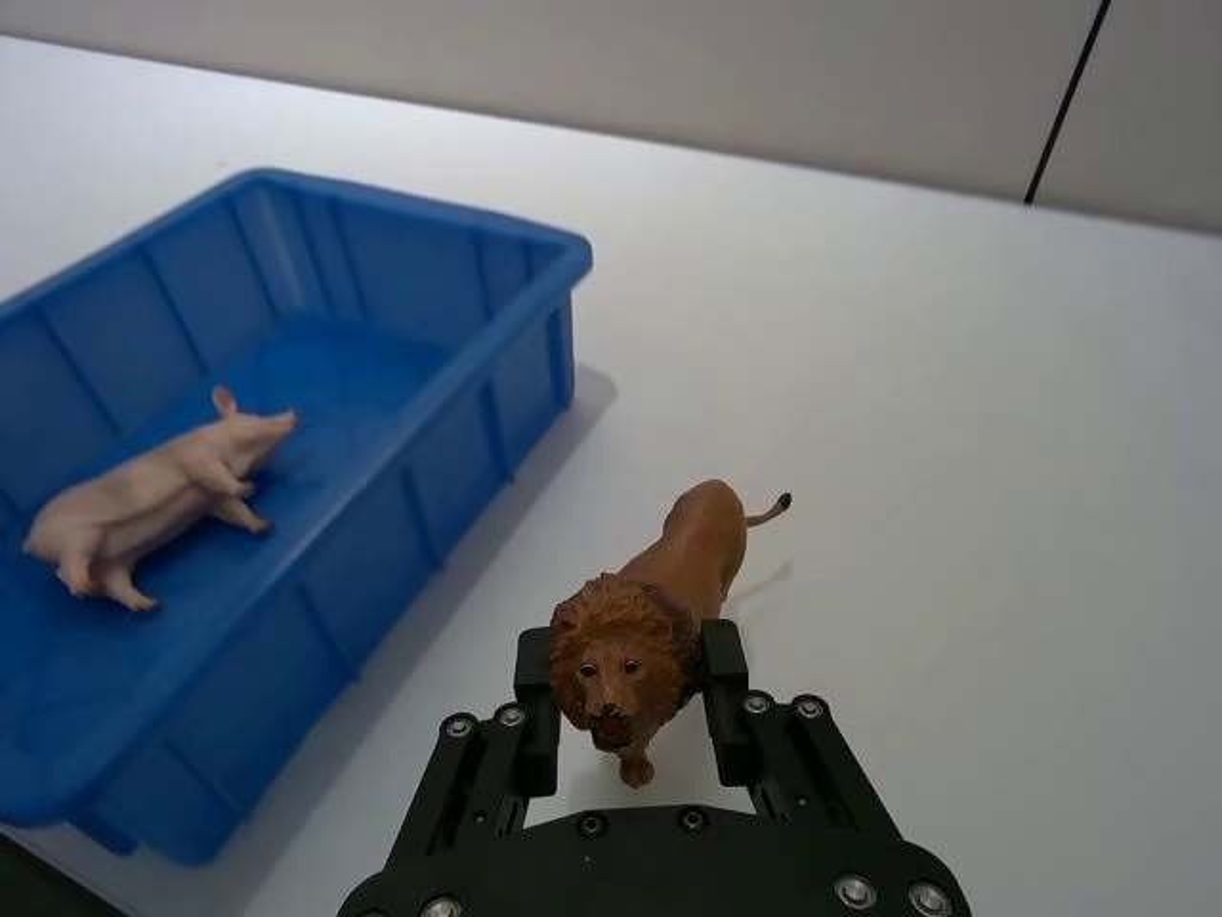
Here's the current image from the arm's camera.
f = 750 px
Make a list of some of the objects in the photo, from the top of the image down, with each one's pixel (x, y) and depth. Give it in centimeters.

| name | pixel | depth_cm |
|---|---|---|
| blue plastic bin | [422, 348] | 35.1 |
| pink pig figurine | [94, 532] | 24.1 |

